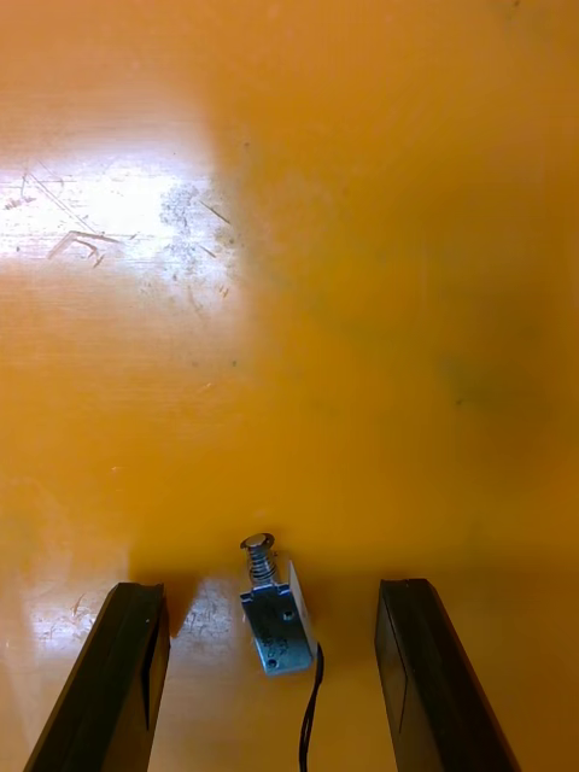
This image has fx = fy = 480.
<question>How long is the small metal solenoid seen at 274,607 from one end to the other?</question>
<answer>2.8 cm</answer>
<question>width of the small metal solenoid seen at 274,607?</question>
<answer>1.2 cm</answer>
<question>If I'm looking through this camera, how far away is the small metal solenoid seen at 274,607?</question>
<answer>9.3 cm</answer>
